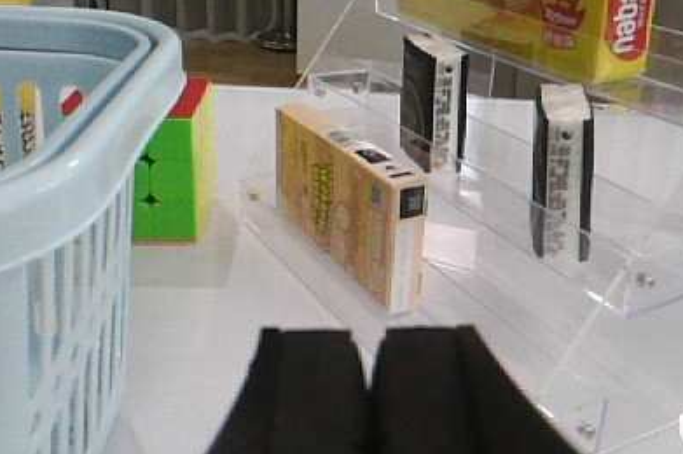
[request] The tissue at 432,102 length?
[reply] around 7.9 centimeters
[request] Tell me the distance from the camera to the tissue at 432,102.
[reply] It's 49.8 centimeters away.
